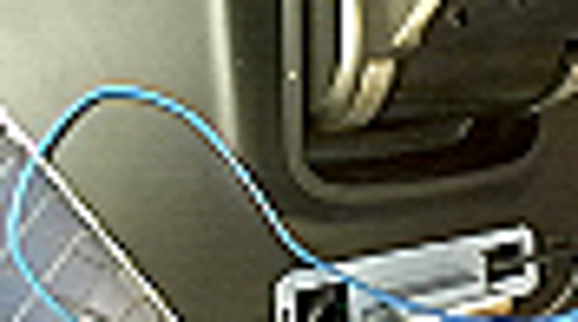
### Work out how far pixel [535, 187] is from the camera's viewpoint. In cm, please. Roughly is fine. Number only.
45

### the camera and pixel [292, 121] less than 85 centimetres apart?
yes

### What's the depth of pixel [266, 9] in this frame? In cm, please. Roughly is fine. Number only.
35

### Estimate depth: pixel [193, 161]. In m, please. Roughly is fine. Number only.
0.35

